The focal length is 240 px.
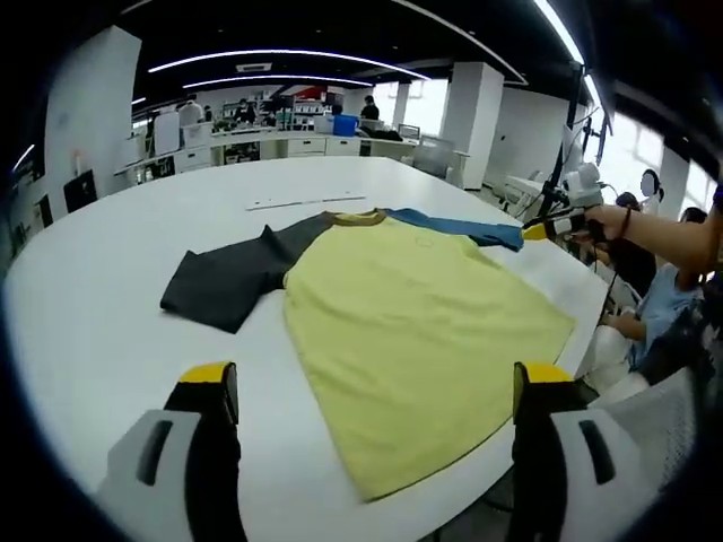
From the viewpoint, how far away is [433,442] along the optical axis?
147 mm

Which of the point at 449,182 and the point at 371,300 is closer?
the point at 371,300

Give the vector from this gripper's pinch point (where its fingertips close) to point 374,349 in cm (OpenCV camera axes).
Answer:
(0.4, 2.7, 9.3)

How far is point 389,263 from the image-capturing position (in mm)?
339

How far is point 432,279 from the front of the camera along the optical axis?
0.321 m

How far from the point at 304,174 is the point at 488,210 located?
23.93 inches

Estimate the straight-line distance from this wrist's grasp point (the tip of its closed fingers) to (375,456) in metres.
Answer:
0.089

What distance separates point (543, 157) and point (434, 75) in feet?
9.701

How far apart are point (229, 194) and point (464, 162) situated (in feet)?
12.767

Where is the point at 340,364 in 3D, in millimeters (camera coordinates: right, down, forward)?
(-29, 86, 201)

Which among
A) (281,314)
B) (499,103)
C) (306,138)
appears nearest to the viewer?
(281,314)

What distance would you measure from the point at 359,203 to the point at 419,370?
17.25 inches

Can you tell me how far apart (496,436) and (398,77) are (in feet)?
22.421

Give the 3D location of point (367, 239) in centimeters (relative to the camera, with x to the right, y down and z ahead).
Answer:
(-0.8, -4.5, 39.3)

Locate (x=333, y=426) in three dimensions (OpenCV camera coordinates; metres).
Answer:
(-0.030, 0.123, 0.154)

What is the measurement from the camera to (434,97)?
4.156 m

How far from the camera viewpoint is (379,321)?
24.7 cm

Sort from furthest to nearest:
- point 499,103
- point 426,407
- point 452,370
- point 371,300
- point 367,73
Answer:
point 367,73 > point 499,103 > point 371,300 > point 452,370 > point 426,407

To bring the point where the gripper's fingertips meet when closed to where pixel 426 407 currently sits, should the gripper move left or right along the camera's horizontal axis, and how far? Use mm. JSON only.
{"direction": "right", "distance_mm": 48}

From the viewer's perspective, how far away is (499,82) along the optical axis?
3010 millimetres

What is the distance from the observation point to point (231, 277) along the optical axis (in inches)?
10.48

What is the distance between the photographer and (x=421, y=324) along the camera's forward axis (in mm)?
250

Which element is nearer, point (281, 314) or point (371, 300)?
point (281, 314)

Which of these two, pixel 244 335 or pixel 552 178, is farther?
pixel 552 178

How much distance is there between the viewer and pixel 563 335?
25.0 cm

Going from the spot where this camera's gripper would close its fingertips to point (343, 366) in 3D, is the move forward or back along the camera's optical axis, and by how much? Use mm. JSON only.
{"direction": "forward", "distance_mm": 75}

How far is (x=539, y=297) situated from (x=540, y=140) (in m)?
4.670
